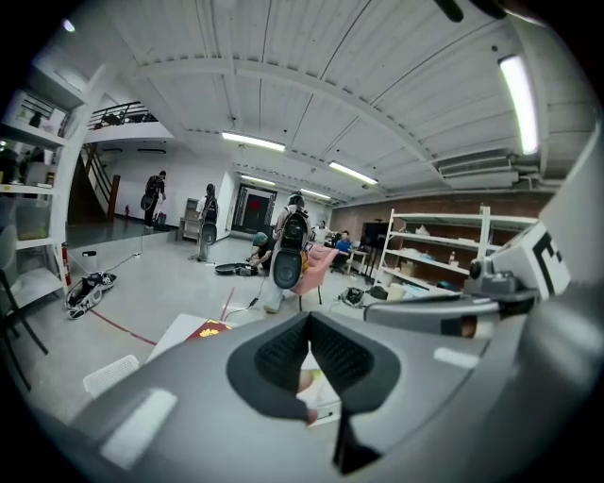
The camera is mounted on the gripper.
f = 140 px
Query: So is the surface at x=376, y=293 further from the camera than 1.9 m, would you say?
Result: Yes.
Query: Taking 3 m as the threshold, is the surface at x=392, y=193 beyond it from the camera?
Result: Yes.
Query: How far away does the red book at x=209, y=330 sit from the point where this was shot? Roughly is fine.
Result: 0.5 m or so.
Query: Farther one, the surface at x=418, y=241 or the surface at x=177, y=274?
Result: It would be the surface at x=418, y=241.
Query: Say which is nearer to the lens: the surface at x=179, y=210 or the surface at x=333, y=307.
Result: That's the surface at x=333, y=307.
